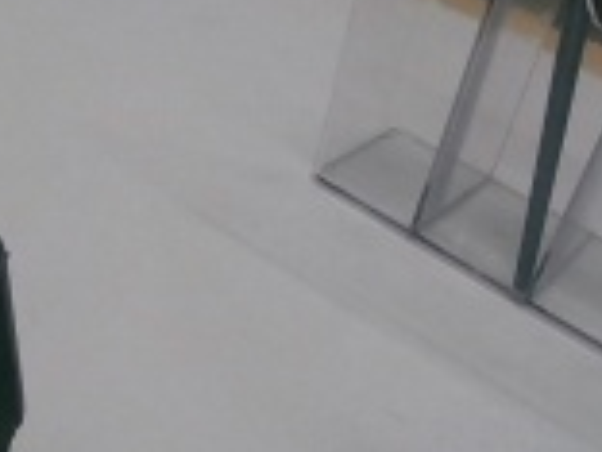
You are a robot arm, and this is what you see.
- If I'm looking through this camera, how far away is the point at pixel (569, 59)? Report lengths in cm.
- The depth is 21.6 centimetres.
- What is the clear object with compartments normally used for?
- It is normally used to store small items and keep them sorted.
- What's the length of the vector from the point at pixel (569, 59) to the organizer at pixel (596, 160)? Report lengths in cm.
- Looks like 2.8 centimetres.
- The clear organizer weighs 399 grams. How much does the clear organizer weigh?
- The clear organizer weighs 399 grams.
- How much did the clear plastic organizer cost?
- Can't tell from the photo.
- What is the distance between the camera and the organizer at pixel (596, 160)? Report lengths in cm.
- Somewhere near 22.2 centimetres.
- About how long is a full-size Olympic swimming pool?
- An Olympic swimming pool is 50 metres long.
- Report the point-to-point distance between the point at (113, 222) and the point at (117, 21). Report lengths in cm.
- About 14.1 centimetres apart.
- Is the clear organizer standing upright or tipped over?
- Standing upright.
